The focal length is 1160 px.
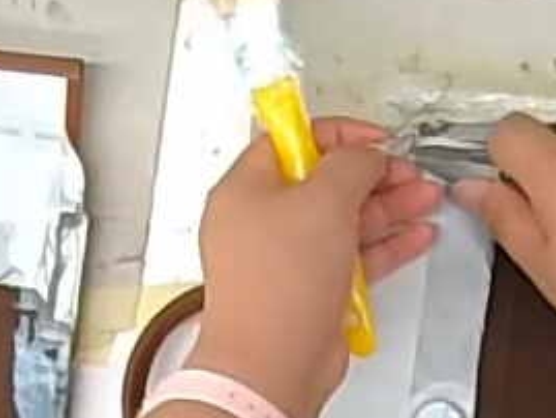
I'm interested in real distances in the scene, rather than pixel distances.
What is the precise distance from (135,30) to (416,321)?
17.2 centimetres

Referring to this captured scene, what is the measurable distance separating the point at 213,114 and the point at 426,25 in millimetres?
97

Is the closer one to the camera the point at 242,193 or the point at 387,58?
the point at 242,193

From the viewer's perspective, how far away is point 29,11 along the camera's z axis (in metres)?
0.508

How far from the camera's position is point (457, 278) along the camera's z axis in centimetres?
46.2

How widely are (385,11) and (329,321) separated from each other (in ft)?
0.484

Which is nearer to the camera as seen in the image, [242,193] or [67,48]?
[242,193]

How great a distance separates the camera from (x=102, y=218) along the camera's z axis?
1.625 ft

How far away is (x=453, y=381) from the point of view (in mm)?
463

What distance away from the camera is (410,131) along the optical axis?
46.2 centimetres

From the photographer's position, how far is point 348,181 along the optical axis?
1.388 feet

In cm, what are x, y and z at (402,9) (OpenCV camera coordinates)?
(5.1, -8.3, 47.8)

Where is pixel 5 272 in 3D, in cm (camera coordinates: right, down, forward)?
(-11.4, 2.6, 49.4)

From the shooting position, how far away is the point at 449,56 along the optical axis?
475 millimetres

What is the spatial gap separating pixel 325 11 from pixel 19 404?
20.8 centimetres

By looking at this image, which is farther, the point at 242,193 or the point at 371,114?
the point at 371,114

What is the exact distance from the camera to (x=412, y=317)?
46.6cm

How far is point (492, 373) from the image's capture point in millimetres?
459

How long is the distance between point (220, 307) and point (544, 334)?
0.460 feet

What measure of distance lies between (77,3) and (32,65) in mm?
35

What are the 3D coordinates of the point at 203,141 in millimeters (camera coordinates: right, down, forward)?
(-31, -28, 494)
